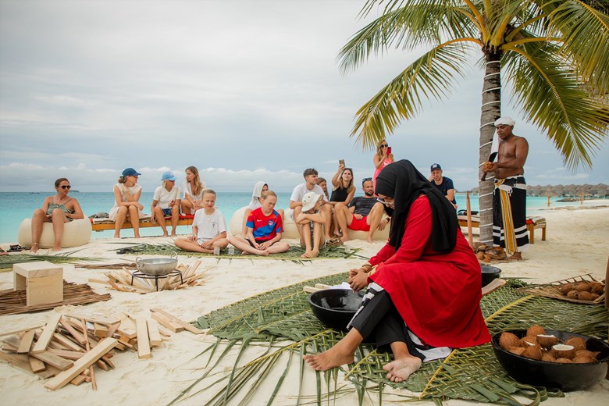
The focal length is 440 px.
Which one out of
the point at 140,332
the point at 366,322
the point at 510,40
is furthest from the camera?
the point at 510,40

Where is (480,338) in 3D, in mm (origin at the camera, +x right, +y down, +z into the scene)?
(1248, 960, 3121)

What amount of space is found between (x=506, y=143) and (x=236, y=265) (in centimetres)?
459

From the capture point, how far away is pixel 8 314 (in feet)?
13.4

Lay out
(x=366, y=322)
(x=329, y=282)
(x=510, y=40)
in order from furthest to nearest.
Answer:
(x=510, y=40), (x=329, y=282), (x=366, y=322)

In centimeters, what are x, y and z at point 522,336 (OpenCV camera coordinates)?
(146, 89, 296)

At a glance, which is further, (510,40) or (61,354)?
(510,40)

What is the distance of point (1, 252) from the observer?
775cm

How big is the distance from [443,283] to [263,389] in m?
1.34

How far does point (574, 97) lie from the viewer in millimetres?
7680

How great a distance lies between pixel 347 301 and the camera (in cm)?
387

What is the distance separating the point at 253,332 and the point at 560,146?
7507 mm

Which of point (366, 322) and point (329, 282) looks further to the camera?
point (329, 282)

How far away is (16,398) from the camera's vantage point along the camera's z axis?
8.38 feet

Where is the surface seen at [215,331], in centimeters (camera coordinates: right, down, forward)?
(-72, 105, 359)

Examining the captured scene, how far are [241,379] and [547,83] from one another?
791 cm

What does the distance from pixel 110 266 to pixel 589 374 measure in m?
5.86

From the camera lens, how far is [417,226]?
3.00 meters

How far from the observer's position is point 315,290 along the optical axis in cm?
385

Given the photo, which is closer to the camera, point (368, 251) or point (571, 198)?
point (368, 251)

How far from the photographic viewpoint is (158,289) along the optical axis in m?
5.18

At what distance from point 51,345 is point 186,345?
0.93 metres

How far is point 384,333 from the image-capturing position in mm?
2936
